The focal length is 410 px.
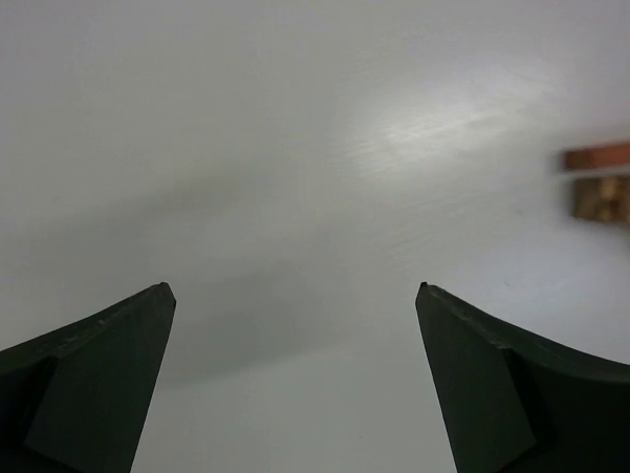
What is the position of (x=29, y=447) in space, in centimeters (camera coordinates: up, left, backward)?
(-3.9, 5.3, -7.4)

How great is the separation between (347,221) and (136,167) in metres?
0.151

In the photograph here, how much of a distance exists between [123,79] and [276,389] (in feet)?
0.804

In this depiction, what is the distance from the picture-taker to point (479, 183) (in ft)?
0.939

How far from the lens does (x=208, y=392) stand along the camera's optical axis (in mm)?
308

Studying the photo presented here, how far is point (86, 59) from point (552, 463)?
32.1 centimetres

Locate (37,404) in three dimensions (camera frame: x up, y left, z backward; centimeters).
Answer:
(-3.2, 5.3, -7.6)

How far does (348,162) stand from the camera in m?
0.283

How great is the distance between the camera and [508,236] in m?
0.292

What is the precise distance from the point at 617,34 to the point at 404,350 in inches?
10.14

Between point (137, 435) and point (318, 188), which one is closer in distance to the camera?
point (137, 435)

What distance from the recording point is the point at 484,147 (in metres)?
0.282

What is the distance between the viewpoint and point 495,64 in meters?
0.274

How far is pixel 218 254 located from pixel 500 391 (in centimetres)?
23.4

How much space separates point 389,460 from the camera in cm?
31.8

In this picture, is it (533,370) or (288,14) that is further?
(288,14)

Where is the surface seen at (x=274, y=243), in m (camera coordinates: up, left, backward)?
(-0.005, 0.029, -0.291)

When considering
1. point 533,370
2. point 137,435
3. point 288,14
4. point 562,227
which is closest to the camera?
point 533,370

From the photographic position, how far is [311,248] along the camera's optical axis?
0.292 metres

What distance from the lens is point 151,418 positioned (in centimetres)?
31.1

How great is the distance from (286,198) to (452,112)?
0.127m

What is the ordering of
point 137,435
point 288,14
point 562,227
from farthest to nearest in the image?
1. point 562,227
2. point 288,14
3. point 137,435
